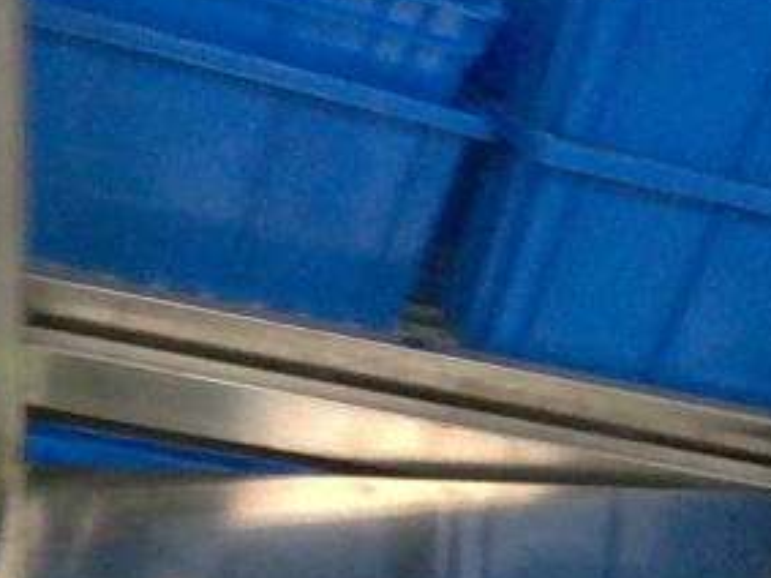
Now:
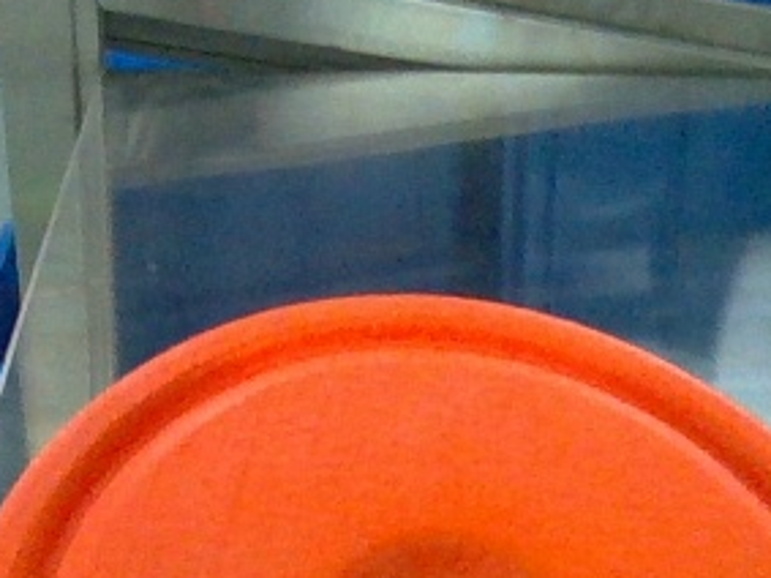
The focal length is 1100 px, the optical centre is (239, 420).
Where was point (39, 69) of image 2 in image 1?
out of view
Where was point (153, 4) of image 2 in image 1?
[81, 401]
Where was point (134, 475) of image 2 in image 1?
out of view
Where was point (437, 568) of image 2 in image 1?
out of view
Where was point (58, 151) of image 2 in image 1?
out of view
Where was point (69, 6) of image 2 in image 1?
out of view
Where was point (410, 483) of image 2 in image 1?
out of view
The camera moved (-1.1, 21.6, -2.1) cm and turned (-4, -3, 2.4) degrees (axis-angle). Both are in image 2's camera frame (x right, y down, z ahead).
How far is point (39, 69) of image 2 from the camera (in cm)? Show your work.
Match in image 1: out of view, so can't triangulate
Depth by eye ≈ 71.3 cm
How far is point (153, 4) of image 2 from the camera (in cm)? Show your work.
Match in image 1: (81, 401)
Lens distortion: small
With the camera's turn undone = (81, 401) rotated by (4, 3, -2.4) degrees = (137, 330)
Shift in y = 330 - 4 = 326 px
Pixels from centre = 330 - 420 = -90 px
Depth = (focal length * move down - pixels from centre * move ahead) / shift = (1100 * 21.6 - (-90) * (-2.1)) / 326 = (23760 - 189) / 326 = 23571 / 326 = 72.3 cm
